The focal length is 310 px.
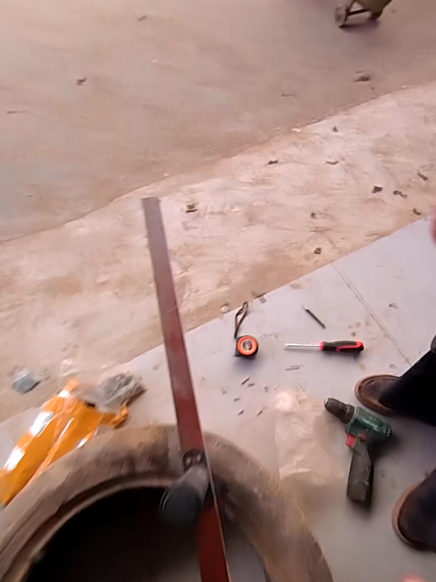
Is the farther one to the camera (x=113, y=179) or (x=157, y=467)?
(x=113, y=179)

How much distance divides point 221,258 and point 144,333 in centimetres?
38.2

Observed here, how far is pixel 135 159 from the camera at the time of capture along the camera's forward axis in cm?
144.5

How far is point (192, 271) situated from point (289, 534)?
0.80 meters

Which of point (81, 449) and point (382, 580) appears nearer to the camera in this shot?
point (81, 449)

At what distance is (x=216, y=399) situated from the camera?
0.81 metres

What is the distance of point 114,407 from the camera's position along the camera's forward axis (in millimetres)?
812

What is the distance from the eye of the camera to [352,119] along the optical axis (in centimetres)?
148.2

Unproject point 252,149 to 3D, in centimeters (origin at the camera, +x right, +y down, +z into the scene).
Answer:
(16.0, -65.6, 145.0)

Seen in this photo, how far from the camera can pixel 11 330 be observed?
3.411ft

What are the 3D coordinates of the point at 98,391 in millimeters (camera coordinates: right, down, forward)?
(-304, 255, 795)

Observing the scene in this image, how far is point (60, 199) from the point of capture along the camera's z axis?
53.94 inches

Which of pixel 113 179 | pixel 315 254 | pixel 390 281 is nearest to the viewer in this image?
pixel 390 281

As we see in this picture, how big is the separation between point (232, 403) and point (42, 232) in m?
1.05

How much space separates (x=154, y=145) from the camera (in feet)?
4.90

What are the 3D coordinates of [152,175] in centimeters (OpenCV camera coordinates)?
(-29.8, -52.4, 142.0)

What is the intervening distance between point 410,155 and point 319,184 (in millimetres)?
422

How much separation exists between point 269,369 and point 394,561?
1.565 feet

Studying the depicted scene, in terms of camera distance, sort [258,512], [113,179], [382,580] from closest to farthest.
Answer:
[258,512] < [382,580] < [113,179]

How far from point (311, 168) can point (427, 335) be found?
807 millimetres

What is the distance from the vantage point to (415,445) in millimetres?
775

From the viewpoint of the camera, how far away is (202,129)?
1501 mm

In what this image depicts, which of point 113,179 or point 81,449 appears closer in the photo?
point 81,449
